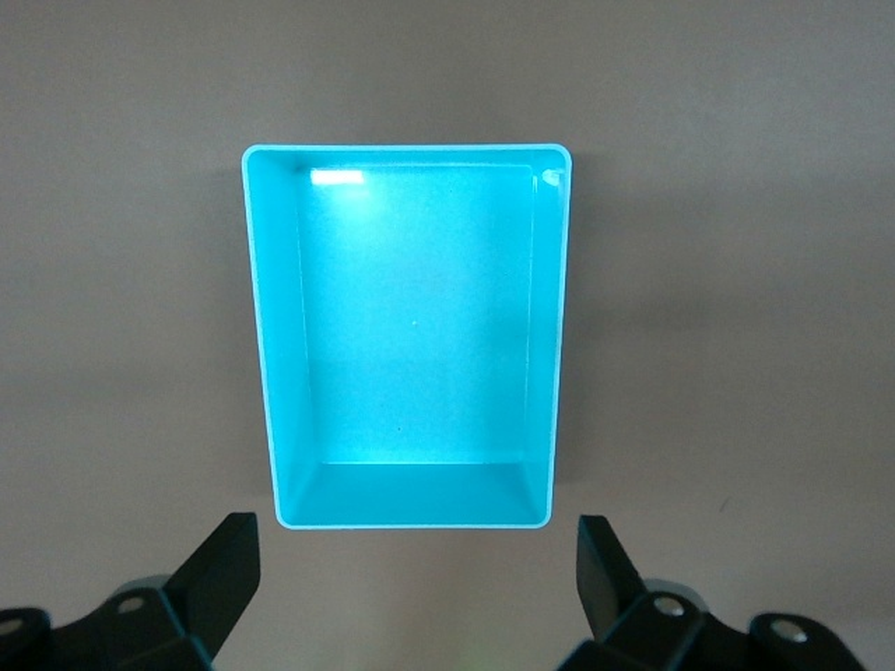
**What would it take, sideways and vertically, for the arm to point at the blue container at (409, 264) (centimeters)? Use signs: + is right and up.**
-3.1, +10.4

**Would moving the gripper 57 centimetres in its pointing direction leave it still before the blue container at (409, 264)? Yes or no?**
No

